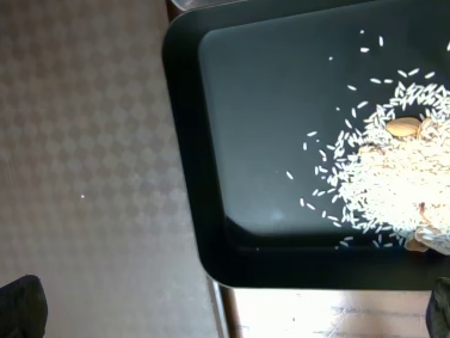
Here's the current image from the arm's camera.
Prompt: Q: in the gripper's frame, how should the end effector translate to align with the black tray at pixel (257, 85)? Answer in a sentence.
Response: It needs 1.6 cm to the right and 1.2 cm up.

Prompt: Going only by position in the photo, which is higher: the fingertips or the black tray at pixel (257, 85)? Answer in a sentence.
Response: In the photo, the black tray at pixel (257, 85) appears higher than the fingertips.

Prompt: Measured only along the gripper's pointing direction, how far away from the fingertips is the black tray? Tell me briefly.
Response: 19.7 cm along the approach axis.

